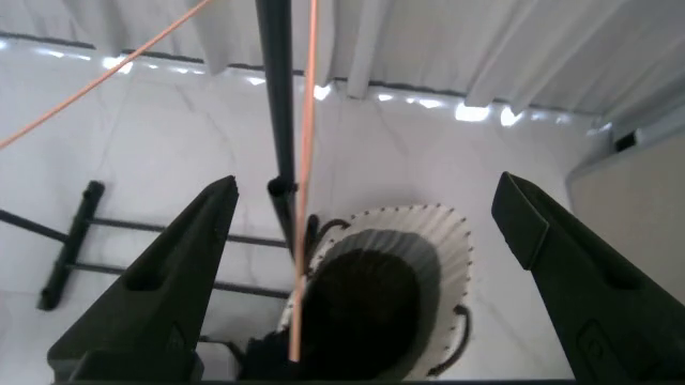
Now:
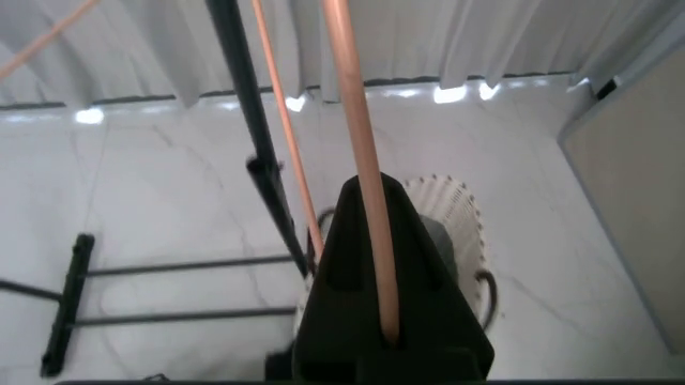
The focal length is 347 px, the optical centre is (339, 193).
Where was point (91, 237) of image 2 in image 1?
[102, 186]
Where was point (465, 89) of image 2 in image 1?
[488, 110]
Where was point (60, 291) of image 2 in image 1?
[66, 231]
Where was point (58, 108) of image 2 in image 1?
[87, 50]
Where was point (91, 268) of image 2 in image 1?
[97, 216]
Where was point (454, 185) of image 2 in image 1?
[455, 218]
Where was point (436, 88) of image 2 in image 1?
[460, 103]
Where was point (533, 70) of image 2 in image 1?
[560, 105]
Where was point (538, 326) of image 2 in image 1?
[503, 354]
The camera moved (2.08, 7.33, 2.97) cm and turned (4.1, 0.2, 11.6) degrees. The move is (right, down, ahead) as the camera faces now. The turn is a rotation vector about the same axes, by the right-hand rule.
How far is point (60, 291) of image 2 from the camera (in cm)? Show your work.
In image 1: (66, 231)
Lens distortion: small
Without the rotation = (66, 231) rotated by (-4.1, -0.2, -11.6) degrees = (76, 312)
Shift in y = 312 - 291 = 21 px
Pixels from centre = 312 - 193 = 119 px
Depth = (focal length * move down - pixels from centre * move ahead) / shift = (347 * 7.33 - 119 * 2.97) / 21 = (2543.51 - 353.43) / 21 = 2190.08 / 21 = 104.3 cm
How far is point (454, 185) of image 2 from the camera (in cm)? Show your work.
In image 1: (455, 218)
Lens distortion: small
Without the rotation = (455, 218) rotated by (-4.1, -0.2, -11.6) degrees = (459, 219)
Shift in y = 219 - 185 = 34 px
Pixels from centre = 219 - 193 = 26 px
Depth = (focal length * move down - pixels from centre * move ahead) / shift = (347 * 7.33 - 26 * 2.97) / 34 = (2543.51 - 77.22) / 34 = 2466.29 / 34 = 72.5 cm
